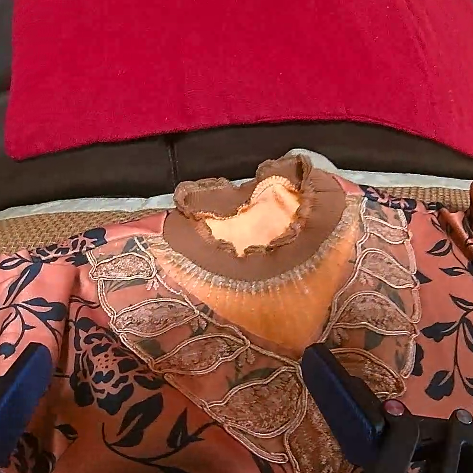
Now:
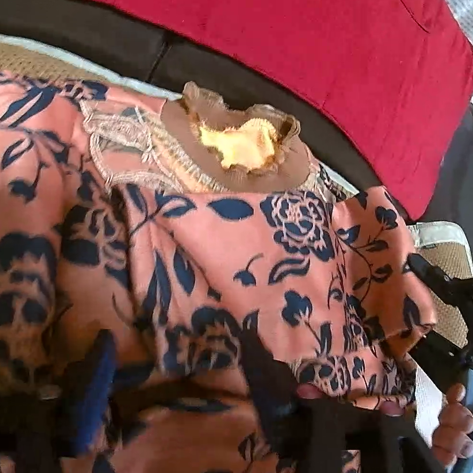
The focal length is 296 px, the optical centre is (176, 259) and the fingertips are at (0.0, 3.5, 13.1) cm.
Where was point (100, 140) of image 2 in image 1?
[104, 284]
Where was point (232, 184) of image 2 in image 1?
[250, 272]
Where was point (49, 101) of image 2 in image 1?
[37, 272]
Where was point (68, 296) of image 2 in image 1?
[71, 433]
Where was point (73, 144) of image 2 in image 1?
[80, 297]
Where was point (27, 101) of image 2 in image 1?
[19, 280]
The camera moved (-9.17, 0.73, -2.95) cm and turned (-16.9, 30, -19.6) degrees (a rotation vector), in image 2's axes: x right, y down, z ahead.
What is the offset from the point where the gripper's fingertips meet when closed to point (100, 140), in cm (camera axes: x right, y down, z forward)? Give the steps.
In image 1: (104, 284)
Lens distortion: noticeable, but triangulation still works here
Corrected for the turn = (104, 284) rotated by (16.9, -30, 19.6) degrees = (-100, 118)
Parallax in x = -100 − 100 = -200 px
Pixels from centre = -100 − 176 = -276 px
Depth = (focal length × move right − pixels from centre × move ahead) ÷ parallax = (296 × (-9.17) − (-276) × (-2.95)) ÷ (-200) = (-2714.32 − 814.2) ÷ (-200) = -3528.52 ÷ (-200) = 17.6 cm
Right of the camera ≈ -4.9 cm
Down from the camera ≈ -7.7 cm
Offset = (right, down, depth) − fingertips = (-4.9, -7.7, 17.6) − (0.0, 3.5, 13.1) = (-4.9, -11.2, 4.5) cm
Would closing now pinch that exact spot? no
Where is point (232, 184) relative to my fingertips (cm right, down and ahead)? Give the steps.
In image 1: (250, 272)
Lens distortion: small
Corrected for the turn = (250, 272) rotated by (16.9, -30, 19.6) degrees = (100, 180)
Parallax in x = 100 − 232 = -132 px
Pixels from centre = 100 − 176 = -76 px
Depth = (focal length × move right − pixels from centre × move ahead) ÷ parallax = (296 × (-9.17) − (-76) × (-2.95)) ÷ (-132) = (-2714.32 − 224.2) ÷ (-132) = -2938.52 ÷ (-132) = 22.3 cm
Right of the camera ≈ 4.4 cm
Down from the camera ≈ -5.9 cm
Offset = (right, down, depth) − fingertips = (4.4, -5.9, 22.3) − (0.0, 3.5, 13.1) = (4.4, -9.4, 9.2) cm
Would closing now pinch that exact spot? no
